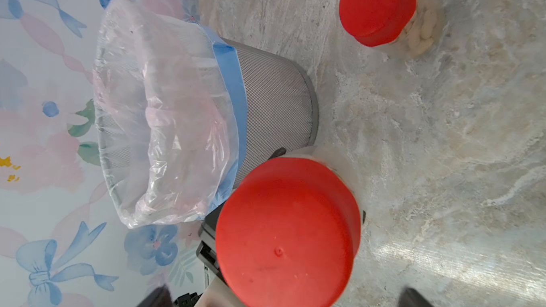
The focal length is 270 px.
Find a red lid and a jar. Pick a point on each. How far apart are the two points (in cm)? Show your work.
Red lid: at (290, 220), depth ~ 11.1 cm
Jar: at (392, 14), depth ~ 24.8 cm
Gap across the image ~ 17.1 cm
Depth gap = 24.8 - 11.1 = 13.7 cm
Straight-line distance = sqrt(gap across the image**2 + depth gap**2) = sqrt(17.1**2 + 13.7**2) = 21.9 cm
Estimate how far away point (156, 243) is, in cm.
71.2
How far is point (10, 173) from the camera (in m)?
0.517
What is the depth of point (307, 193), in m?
0.111
